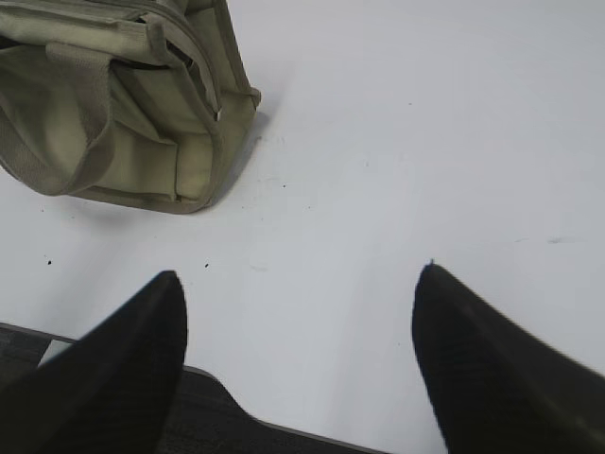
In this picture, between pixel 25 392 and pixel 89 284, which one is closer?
pixel 25 392

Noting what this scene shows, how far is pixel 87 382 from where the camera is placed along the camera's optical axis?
7.3 centimetres

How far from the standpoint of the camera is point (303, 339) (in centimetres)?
32.9

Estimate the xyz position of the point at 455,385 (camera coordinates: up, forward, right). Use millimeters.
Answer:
(-36, 95, 31)

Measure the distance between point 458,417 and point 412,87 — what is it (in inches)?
16.38

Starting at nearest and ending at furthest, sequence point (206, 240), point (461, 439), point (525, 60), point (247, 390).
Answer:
point (461, 439) < point (247, 390) < point (206, 240) < point (525, 60)

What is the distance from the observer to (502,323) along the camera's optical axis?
0.293ft

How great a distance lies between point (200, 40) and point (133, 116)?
71 millimetres

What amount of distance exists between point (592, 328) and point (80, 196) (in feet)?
1.342

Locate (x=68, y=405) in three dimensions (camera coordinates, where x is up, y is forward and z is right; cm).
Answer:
(-2.8, 6.7, -3.4)

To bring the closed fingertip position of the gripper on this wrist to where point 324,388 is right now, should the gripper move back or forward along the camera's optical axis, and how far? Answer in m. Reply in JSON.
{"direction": "forward", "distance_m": 0.188}

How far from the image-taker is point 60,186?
1.130 ft

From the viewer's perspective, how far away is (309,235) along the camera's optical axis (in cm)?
37.8

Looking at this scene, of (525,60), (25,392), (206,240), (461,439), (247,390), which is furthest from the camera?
(525,60)

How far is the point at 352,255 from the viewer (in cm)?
36.4

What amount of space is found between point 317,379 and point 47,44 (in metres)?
0.274

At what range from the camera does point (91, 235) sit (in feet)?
1.305

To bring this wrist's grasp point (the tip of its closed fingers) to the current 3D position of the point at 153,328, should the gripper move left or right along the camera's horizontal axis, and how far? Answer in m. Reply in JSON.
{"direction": "left", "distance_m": 0.030}

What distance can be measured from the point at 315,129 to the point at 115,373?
1.255ft

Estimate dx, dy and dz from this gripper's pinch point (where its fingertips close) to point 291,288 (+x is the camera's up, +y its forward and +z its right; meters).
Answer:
(-0.035, 0.231, -0.009)

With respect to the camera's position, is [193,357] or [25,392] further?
[193,357]

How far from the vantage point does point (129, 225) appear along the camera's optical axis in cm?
40.0

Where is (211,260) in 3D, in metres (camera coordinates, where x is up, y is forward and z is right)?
(-0.041, 0.372, -0.075)

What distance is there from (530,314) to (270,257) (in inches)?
7.58

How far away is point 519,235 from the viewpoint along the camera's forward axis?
14.22 inches

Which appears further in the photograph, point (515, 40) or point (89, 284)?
point (515, 40)

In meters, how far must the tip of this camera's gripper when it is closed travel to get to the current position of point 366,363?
0.214
